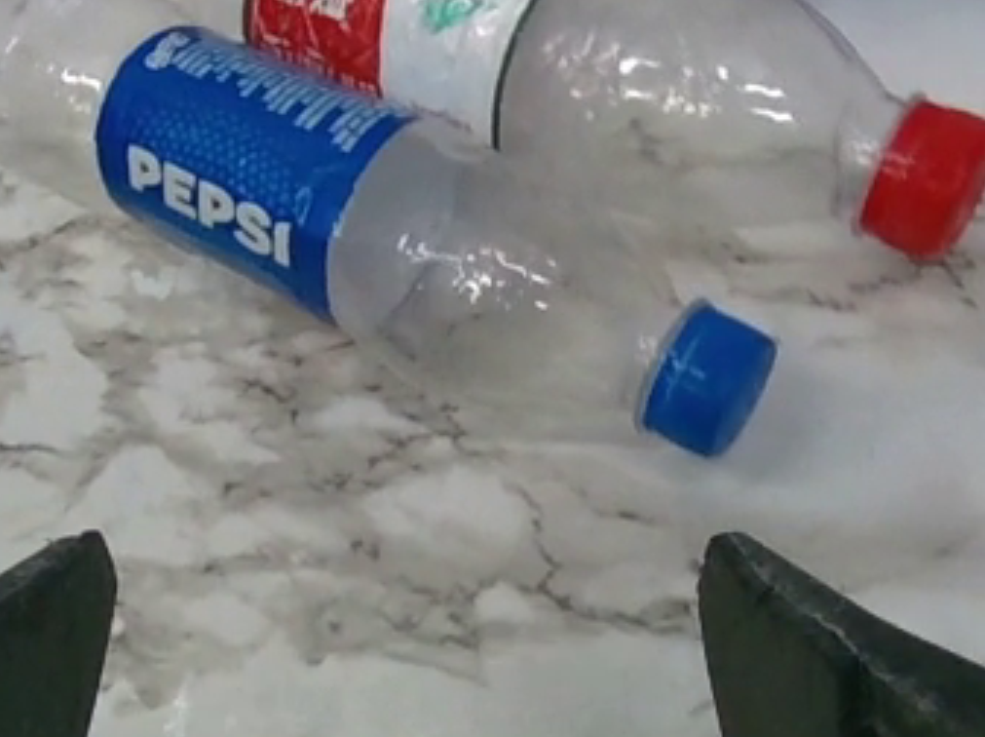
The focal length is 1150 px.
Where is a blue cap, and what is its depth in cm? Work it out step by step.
Pixel: (711, 375)
Edge pixels: (677, 441), (739, 318)
Span in the image = √((739 − 677)² + (441 − 318)²) = 138 px
Physical span ≈ 2.9 cm
Distance from the camera = focal length × physical span ÷ span in the image = 1150 × 2.9 ÷ 138 = 24.2 cm
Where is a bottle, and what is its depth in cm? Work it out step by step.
Pixel: (510, 302)
Edge pixels: (303, 304), (407, 111)
Span in the image = √((407 − 303)² + (304 − 111)²) = 219 px
Physical span ≈ 5.1 cm
Distance from the camera = focal length × physical span ÷ span in the image = 1150 × 5.1 ÷ 219 = 26.8 cm
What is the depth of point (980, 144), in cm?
23.5
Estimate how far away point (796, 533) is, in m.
0.264
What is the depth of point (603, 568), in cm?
27.5
